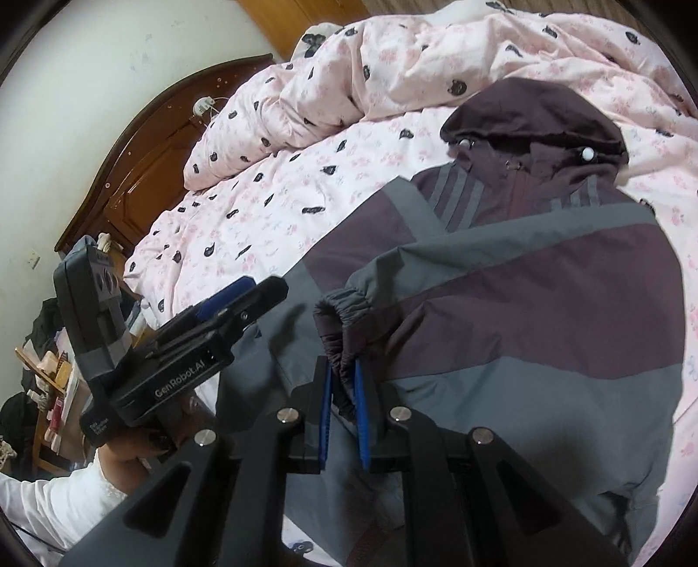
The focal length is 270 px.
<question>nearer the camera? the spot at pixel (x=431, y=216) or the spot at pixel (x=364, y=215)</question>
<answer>The spot at pixel (x=431, y=216)</answer>
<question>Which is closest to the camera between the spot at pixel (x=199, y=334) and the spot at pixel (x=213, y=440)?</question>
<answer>The spot at pixel (x=213, y=440)</answer>
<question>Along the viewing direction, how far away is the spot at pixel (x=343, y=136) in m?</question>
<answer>0.475 meters</answer>
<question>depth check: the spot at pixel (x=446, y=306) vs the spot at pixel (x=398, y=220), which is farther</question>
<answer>The spot at pixel (x=398, y=220)</answer>
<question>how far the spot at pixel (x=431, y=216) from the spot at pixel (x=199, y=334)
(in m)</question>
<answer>0.185 meters</answer>
